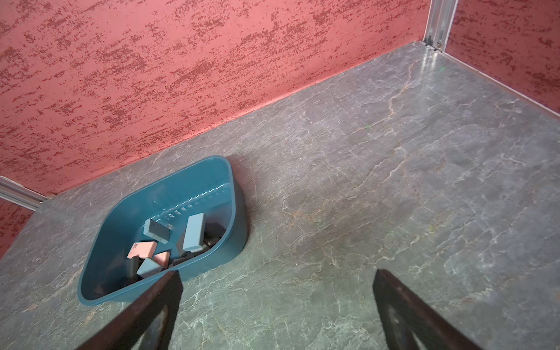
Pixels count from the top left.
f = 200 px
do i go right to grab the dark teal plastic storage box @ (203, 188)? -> Nope
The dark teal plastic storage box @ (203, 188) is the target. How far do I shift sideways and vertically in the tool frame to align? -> 14.2 cm left, 10.6 cm down
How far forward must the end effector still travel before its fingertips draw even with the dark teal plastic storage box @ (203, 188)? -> ~25.6 cm
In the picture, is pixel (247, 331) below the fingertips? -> Yep
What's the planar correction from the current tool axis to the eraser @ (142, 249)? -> 23.3 cm left, 17.5 cm down
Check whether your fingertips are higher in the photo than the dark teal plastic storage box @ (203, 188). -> Nope
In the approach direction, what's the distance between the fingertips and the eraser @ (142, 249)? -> ~18.2 cm
